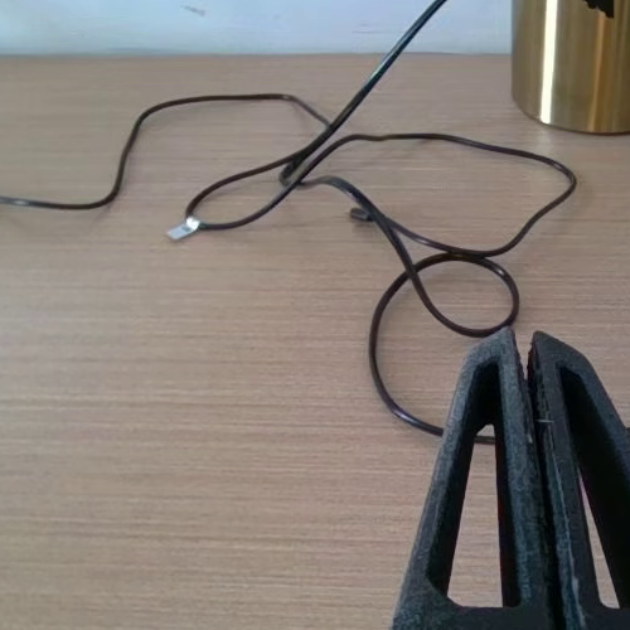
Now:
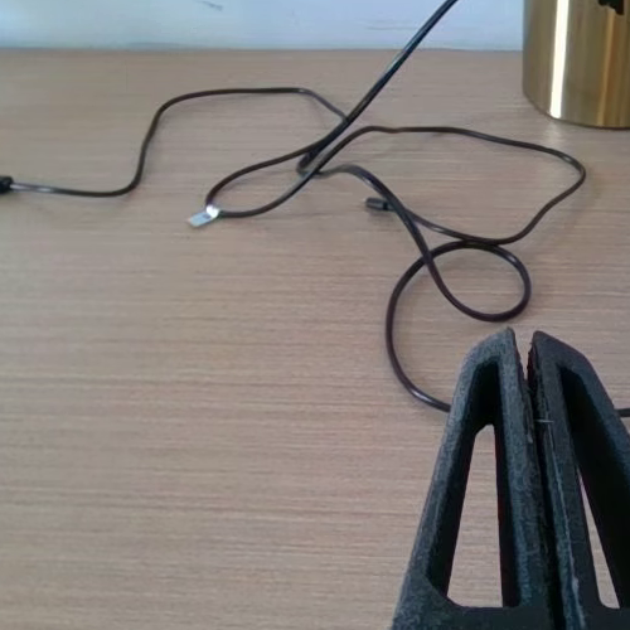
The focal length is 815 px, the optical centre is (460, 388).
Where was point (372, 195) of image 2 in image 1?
[355, 206]
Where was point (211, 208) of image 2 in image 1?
[191, 220]
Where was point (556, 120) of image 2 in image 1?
[546, 126]
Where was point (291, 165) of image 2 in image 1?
[274, 175]
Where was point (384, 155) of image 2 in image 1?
[370, 163]
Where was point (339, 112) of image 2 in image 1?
[323, 119]
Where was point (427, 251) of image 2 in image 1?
[411, 264]
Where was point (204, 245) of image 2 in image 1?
[184, 258]
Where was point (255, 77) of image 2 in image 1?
[238, 83]
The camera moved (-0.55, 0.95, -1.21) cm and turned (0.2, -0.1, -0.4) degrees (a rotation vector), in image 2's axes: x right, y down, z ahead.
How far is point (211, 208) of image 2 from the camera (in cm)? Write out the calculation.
In image 1: (191, 220)
Lens distortion: small
Corrected for the turn = (191, 220) rotated by (-0.2, 0.1, 0.4) degrees = (194, 221)
Shift in x = 194 - 211 = -17 px
Pixels from centre = 194 - 460 = -266 px
Depth = (focal length * move right - pixels from centre * move ahead) / shift = (815 * (-0.55) - (-266) * (-1.21)) / (-17) = (-448.25 - 321.86) / (-17) = -770.11 / (-17) = 45.3 cm
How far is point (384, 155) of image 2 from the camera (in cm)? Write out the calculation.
In image 1: (370, 163)
Lens distortion: small
Corrected for the turn = (370, 163) rotated by (-0.2, 0.1, 0.4) degrees = (373, 165)
Shift in x = 373 - 384 = -11 px
Pixels from centre = 373 - 460 = -87 px
Depth = (focal length * move right - pixels from centre * move ahead) / shift = (815 * (-0.55) - (-87) * (-1.21)) / (-11) = (-448.25 - 105.27) / (-11) = -553.52 / (-11) = 50.3 cm
